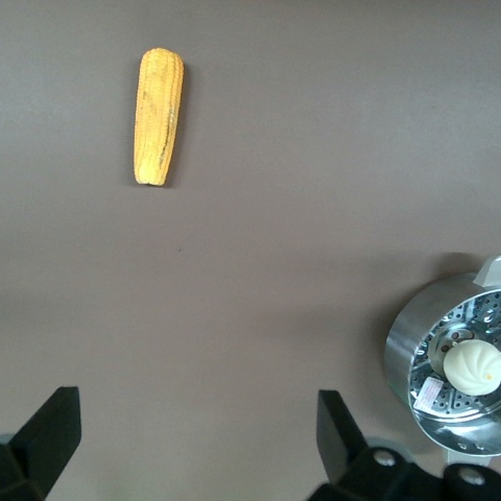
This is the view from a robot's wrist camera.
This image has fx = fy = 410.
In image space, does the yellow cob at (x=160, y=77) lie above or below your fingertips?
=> above
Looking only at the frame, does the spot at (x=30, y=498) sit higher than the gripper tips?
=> no
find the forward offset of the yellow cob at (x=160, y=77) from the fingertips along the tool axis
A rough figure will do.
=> 13 in
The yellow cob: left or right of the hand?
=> left
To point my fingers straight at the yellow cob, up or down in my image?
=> up
